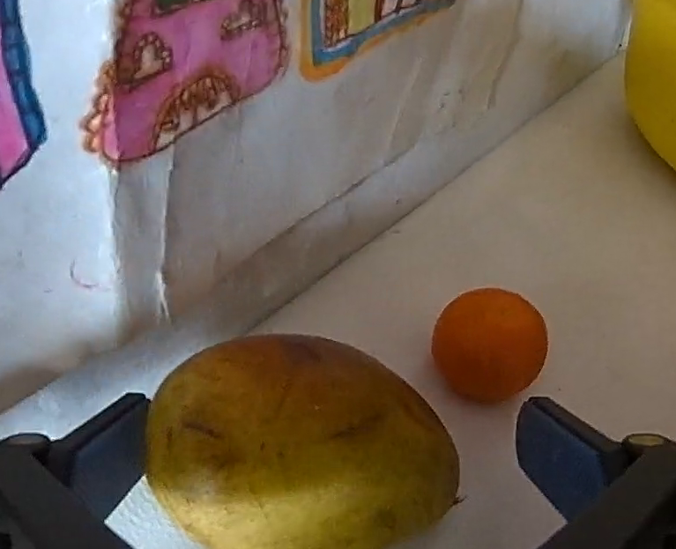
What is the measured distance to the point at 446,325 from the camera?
0.18 meters

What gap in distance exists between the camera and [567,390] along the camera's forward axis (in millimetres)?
189

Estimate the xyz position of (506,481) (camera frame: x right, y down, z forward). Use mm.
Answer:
(45, 55, 164)

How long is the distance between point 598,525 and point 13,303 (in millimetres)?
99

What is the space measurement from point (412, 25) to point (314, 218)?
0.06 m

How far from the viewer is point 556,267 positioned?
0.754 feet

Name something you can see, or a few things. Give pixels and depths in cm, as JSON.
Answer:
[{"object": "small orange", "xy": [489, 355], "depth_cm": 17.3}, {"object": "yellow-brown mango", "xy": [298, 450], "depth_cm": 10.6}]

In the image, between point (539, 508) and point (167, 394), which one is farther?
point (539, 508)

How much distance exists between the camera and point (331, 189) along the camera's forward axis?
18.3 centimetres

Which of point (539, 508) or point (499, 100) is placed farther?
point (499, 100)

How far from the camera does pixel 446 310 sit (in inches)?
7.06

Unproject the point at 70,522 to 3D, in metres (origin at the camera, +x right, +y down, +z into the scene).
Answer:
(-0.034, 0.032, 0.074)

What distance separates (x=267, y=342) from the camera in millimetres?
122

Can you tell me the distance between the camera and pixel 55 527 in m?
0.07

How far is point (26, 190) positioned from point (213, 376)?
1.81 inches

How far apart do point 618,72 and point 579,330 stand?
230 mm

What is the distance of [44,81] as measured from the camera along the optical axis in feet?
0.30
